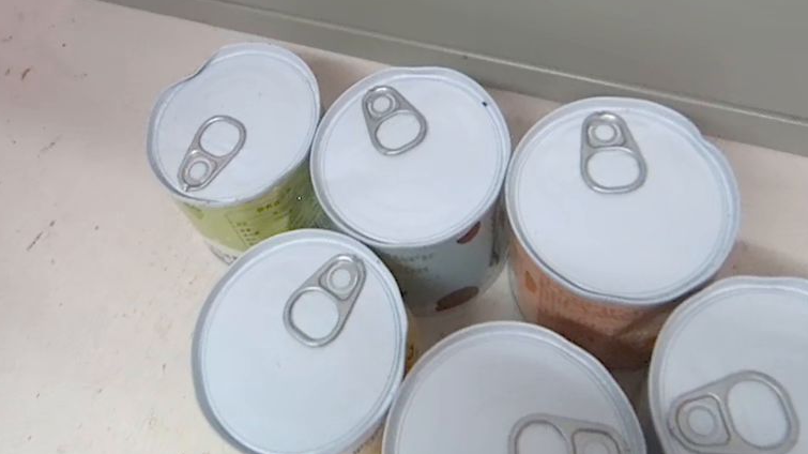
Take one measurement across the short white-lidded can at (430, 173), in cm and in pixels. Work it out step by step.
True span ≈ 6.9 cm
Opposite edges: (361, 240), (499, 109)
Span in the image = sqrt((499 - 361)^2 + (240 - 109)^2) = 190 px
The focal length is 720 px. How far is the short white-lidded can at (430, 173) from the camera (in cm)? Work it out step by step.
Distance = focal length * true span / span in the image = 720 * 6.9 / 190 = 26.1 cm
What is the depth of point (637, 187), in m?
0.245
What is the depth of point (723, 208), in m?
0.236
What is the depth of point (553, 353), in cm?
22.1
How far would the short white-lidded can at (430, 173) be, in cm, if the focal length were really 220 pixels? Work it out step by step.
Distance = focal length * true span / span in the image = 220 * 6.9 / 190 = 8.0 cm
